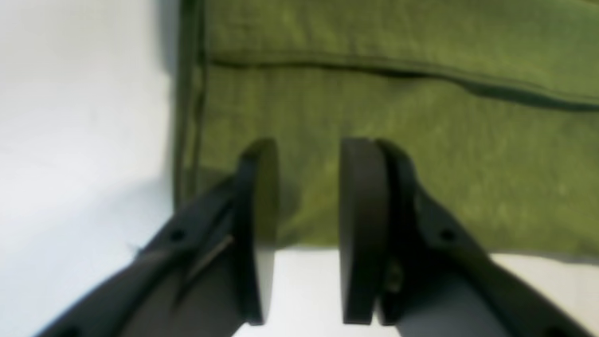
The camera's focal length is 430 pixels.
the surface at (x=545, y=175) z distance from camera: 16.2 cm
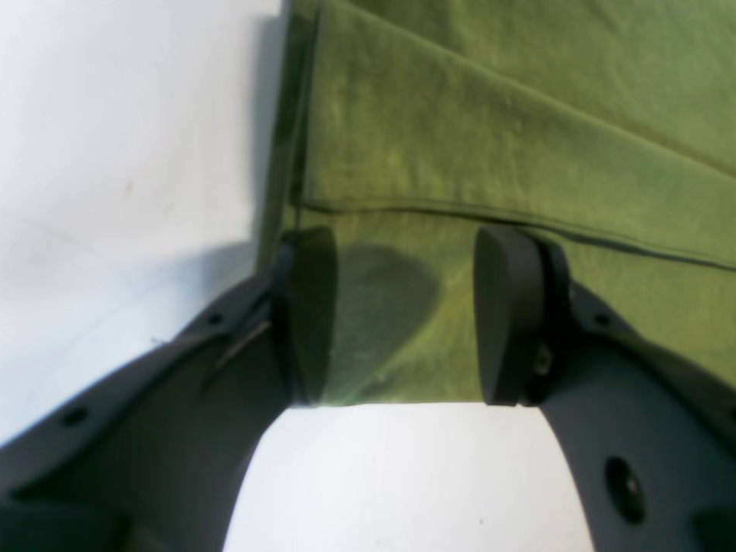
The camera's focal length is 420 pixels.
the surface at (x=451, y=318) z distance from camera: 12.7 cm
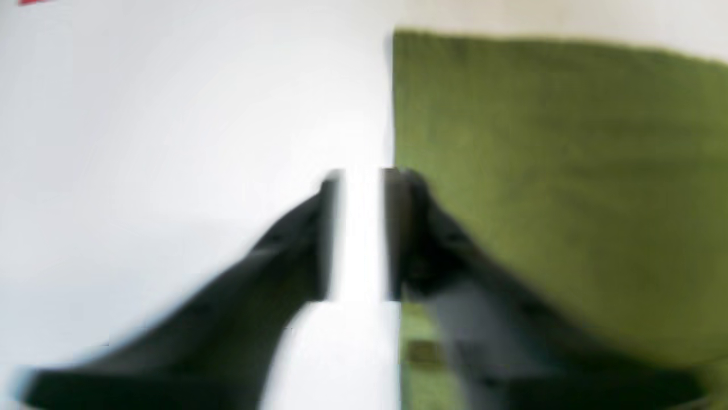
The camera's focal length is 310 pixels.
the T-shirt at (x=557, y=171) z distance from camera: 20.4 cm
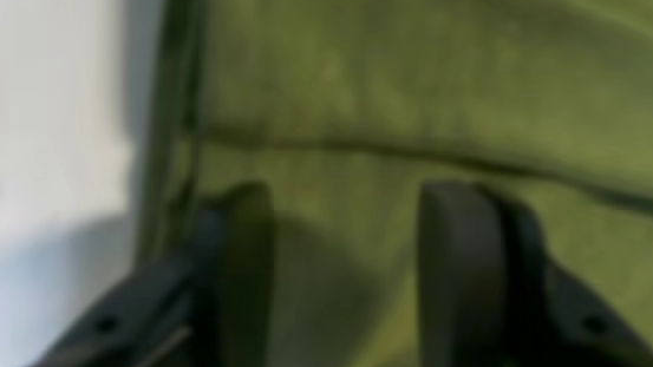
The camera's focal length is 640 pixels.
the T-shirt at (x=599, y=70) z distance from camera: 14.5 cm
